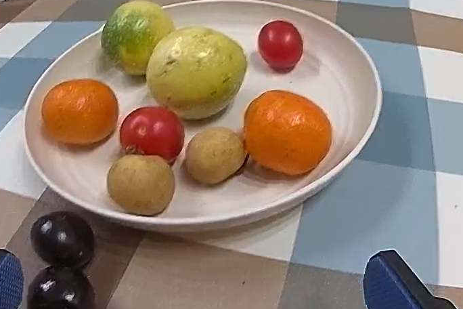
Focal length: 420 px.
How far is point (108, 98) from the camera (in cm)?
20.2
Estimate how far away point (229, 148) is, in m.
0.171
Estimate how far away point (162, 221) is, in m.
0.145
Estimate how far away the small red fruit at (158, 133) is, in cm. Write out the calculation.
True size ≈ 2.8 cm
Endpoints: (122, 124), (183, 139)
Apparent size = √((183 − 122)² + (139 − 124)²) = 63 px
Depth = focal length × true size / apparent size = 420 × 2.8 / 63 = 18.7 cm
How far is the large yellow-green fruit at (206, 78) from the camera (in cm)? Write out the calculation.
True size ≈ 4.4 cm
Endpoints: (156, 47), (234, 95)
Apparent size = √((234 − 156)² + (95 − 47)²) = 92 px
Depth = focal length × true size / apparent size = 420 × 4.4 / 92 = 20.1 cm
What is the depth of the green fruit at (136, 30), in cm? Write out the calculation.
True size ≈ 4.3 cm
Endpoints: (114, 63), (155, 3)
Apparent size = √((155 − 114)² + (63 − 3)²) = 73 px
Depth = focal length × true size / apparent size = 420 × 4.3 / 73 = 24.7 cm
